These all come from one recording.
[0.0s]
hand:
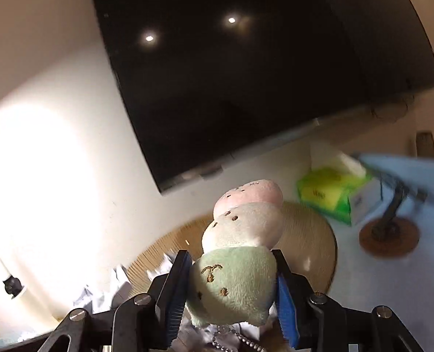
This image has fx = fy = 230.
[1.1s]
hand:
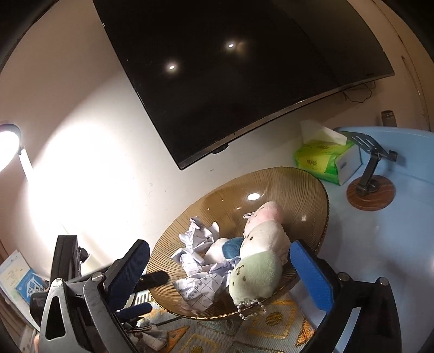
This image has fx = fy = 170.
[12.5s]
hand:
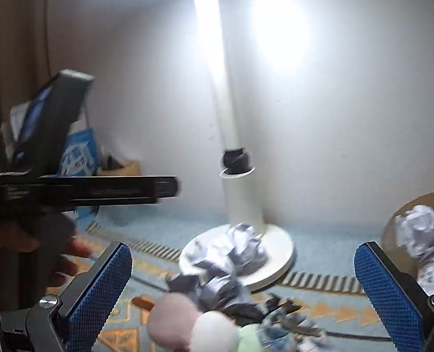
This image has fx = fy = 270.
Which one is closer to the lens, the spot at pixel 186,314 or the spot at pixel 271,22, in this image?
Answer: The spot at pixel 186,314, I think.
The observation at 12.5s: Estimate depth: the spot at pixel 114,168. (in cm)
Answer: Somewhere near 67cm.
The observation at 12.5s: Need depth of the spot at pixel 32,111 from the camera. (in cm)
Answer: Somewhere near 18cm.
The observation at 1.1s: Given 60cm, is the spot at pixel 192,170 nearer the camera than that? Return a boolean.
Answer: true
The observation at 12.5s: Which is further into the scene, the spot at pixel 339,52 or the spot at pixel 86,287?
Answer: The more distant is the spot at pixel 339,52.
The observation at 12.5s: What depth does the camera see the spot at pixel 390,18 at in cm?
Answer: The spot at pixel 390,18 sits about 27cm away.
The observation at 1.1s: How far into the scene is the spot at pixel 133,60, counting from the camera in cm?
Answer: The depth is 19cm.
